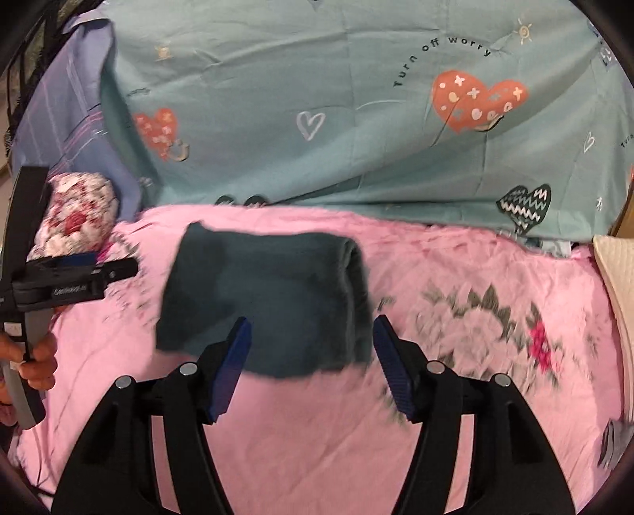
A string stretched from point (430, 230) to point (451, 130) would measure 0.169 m.
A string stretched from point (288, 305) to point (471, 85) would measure 0.394 m.
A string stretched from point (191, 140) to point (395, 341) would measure 0.494 m.
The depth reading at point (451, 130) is 0.278 m.
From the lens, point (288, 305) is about 0.258 m away.
